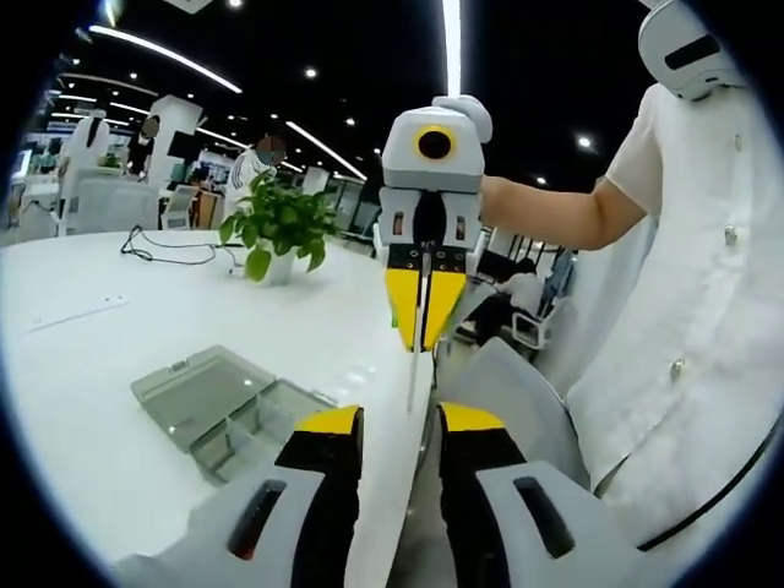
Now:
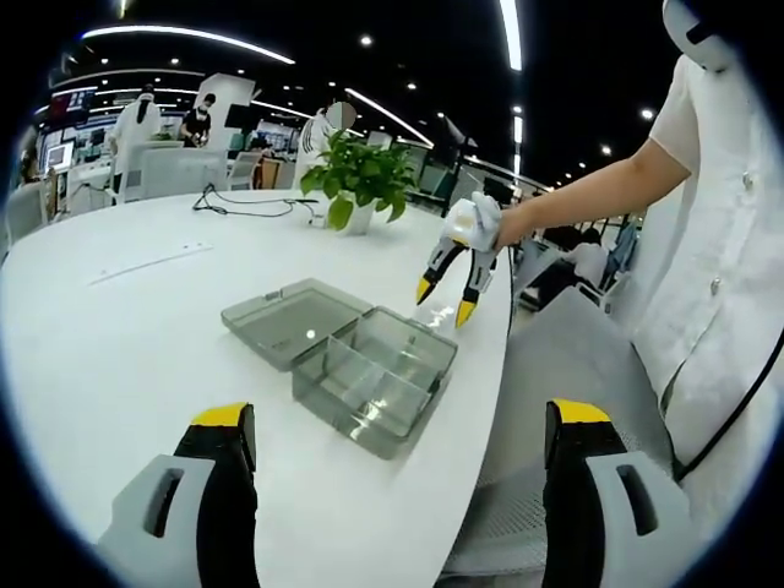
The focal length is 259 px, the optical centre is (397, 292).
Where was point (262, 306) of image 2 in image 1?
[169, 378]
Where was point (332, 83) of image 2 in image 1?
[274, 116]
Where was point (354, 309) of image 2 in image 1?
[259, 381]
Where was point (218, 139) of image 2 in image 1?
[160, 167]
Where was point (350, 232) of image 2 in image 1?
[271, 282]
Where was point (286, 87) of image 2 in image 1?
[230, 117]
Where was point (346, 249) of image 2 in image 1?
[263, 303]
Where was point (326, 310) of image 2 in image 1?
[232, 381]
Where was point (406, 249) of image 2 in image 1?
[323, 301]
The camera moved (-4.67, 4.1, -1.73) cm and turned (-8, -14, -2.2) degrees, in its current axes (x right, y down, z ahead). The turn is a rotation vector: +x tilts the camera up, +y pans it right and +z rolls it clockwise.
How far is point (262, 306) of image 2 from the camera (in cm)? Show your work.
Match in image 1: (169, 378)
Lens distortion: too large to triangulate
Estimated depth ≈ 28.5 cm
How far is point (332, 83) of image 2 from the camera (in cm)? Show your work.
Match in image 1: (274, 116)
Lens distortion: too large to triangulate
Estimated depth ≈ 372.3 cm
